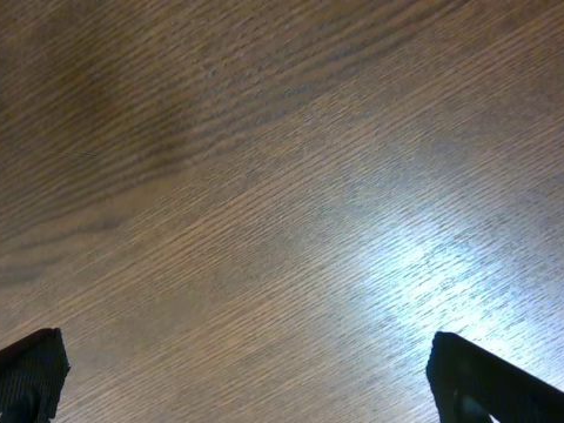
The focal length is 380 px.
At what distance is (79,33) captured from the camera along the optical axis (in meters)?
0.16

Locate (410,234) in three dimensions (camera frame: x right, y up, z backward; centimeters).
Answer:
(6.6, -1.2, -20.6)

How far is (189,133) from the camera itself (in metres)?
0.18

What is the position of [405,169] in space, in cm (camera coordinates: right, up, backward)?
(6.1, 2.1, -19.8)

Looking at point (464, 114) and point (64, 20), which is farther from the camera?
point (464, 114)

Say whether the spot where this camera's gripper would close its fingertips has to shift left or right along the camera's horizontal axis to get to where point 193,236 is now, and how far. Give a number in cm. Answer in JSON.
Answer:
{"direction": "left", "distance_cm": 3.5}

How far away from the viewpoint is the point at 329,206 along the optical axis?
196 millimetres

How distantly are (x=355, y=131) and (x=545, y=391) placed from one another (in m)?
0.14

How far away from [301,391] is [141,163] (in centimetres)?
15.2

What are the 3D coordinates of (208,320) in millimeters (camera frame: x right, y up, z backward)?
(-39, -58, -199)

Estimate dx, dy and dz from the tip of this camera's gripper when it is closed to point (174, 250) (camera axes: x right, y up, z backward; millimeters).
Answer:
(-45, 15, -95)

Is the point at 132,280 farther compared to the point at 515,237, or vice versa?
the point at 515,237

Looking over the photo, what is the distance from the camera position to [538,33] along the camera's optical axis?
0.19 metres

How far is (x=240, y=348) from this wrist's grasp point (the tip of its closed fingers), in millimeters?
119

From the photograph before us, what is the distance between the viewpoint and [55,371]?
86 mm

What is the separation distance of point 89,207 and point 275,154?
95mm

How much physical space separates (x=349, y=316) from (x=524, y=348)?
105 mm

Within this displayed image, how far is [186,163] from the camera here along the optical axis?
0.18 meters

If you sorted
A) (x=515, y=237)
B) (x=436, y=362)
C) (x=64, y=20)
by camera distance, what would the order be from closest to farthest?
(x=436, y=362) < (x=64, y=20) < (x=515, y=237)

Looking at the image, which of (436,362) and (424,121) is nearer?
(436,362)

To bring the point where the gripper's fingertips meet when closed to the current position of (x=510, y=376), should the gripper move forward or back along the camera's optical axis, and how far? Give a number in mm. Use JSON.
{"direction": "back", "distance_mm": 21}

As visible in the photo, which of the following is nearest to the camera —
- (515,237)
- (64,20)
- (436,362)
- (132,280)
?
(436,362)

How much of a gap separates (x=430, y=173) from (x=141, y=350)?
17.7 cm

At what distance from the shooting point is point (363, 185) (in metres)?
0.20

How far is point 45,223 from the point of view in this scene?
0.18 meters

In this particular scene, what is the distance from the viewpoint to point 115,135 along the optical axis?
0.17 metres

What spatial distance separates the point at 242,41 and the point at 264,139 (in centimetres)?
4.6
